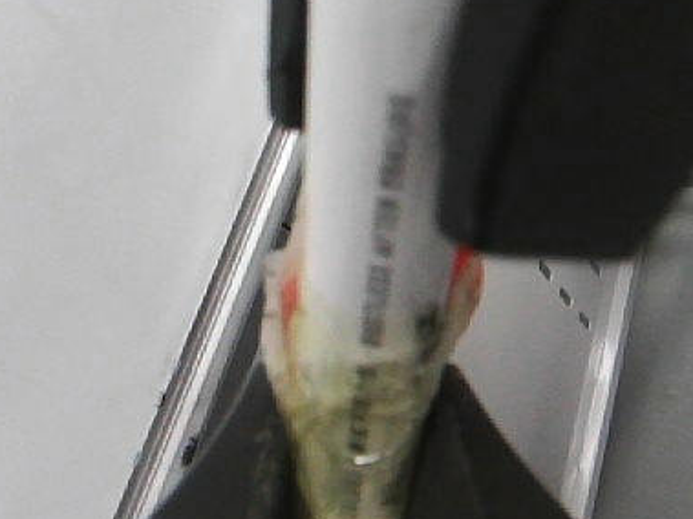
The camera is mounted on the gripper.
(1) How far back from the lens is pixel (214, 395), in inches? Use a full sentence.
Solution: Pixel (214, 395) appears at a camera distance of 11.5 in.
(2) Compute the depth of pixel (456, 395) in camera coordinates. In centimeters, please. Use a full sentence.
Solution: From where the picture was taken, pixel (456, 395) is about 10.3 cm away.
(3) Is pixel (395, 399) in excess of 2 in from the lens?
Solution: Yes
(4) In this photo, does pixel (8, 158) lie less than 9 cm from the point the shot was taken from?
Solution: No
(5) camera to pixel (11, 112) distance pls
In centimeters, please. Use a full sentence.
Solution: The z-distance from the camera to pixel (11, 112) is 22.3 cm.
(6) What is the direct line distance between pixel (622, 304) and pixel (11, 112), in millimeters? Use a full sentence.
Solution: The estimated distance from pixel (11, 112) to pixel (622, 304) is 543 mm.
